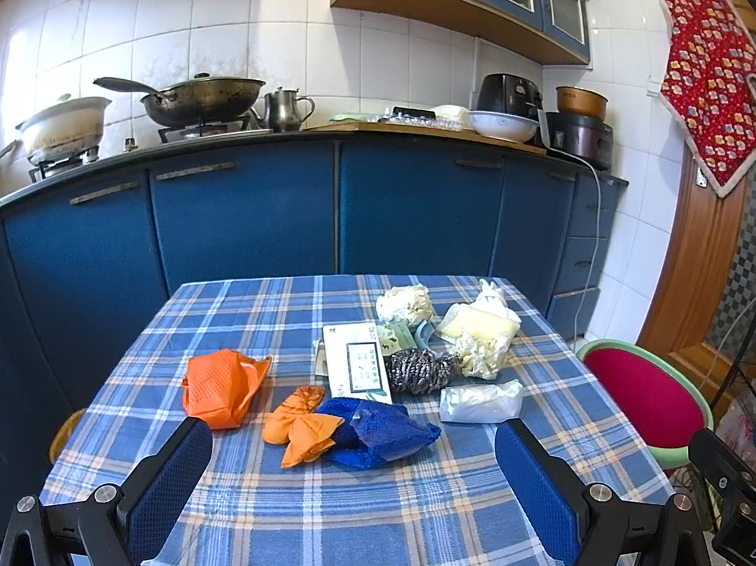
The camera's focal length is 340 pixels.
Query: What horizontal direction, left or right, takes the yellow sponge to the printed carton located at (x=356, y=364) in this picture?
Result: left
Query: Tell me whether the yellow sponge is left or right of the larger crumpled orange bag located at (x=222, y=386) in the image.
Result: right
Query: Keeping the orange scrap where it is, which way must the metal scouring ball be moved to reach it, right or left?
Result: left
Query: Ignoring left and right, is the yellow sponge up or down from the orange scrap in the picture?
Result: up
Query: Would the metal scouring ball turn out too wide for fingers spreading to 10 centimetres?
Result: Nope.
